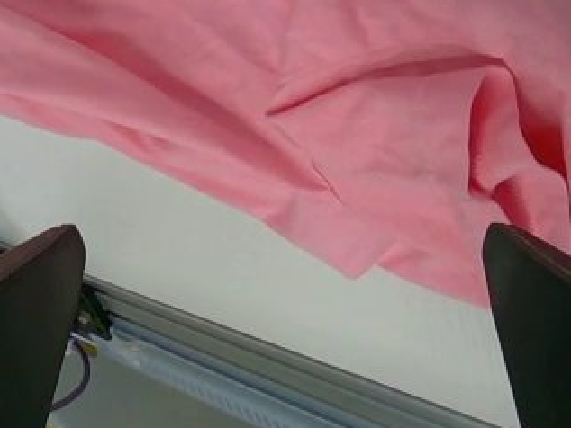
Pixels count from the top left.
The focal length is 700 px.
How much more remote from the camera is point column 451, row 252 than the pink t-shirt at column 429, row 62 (cm)? -> 6.8 cm
Which lies at the greater depth: point column 301, row 126 or point column 76, row 18? -> point column 76, row 18
Point column 508, row 76 and point column 119, row 283: how much farther off is the second one (cm)? -> 38.4 cm
am i right that point column 105, row 141 is further from camera than point column 489, row 144
Yes or no? -> yes
Distance, the pink t-shirt at column 429, row 62 to point column 119, row 283 (cm)? -> 42.8 cm
Distance of point column 489, row 144 relative to point column 105, row 141 (cm)? -> 27.4 cm
